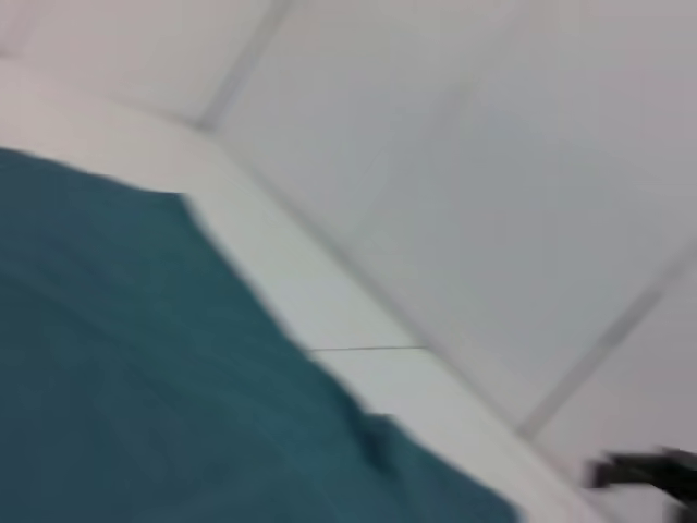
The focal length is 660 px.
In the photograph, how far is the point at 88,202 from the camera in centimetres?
63.7

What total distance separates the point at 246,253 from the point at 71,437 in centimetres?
40.5

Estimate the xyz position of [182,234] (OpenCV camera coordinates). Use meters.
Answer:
(-0.167, -0.032, 0.701)

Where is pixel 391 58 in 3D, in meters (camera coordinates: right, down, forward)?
(0.074, -0.304, 0.977)

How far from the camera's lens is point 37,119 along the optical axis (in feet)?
2.409

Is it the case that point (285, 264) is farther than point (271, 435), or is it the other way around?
point (285, 264)

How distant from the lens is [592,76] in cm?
81.2

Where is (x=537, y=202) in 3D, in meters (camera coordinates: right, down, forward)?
(0.248, -0.080, 0.841)

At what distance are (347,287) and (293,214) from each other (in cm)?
19.7

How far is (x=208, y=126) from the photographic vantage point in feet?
3.705

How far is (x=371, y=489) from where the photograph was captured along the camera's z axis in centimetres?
50.8

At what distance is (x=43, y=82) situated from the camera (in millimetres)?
846

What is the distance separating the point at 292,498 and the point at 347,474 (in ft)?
0.233

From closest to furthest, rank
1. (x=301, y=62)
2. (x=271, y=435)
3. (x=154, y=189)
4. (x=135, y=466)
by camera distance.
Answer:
(x=135, y=466) → (x=271, y=435) → (x=154, y=189) → (x=301, y=62)

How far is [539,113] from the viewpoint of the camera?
2.775 feet

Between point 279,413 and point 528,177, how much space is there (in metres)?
0.494

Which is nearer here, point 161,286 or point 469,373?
point 161,286

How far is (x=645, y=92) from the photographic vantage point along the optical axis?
0.777 metres

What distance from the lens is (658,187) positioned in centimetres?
76.3

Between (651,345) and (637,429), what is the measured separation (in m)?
0.096

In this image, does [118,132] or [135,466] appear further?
[118,132]

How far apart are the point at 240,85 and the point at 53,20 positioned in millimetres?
337

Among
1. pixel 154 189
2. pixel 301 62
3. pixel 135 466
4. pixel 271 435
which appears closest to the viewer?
pixel 135 466
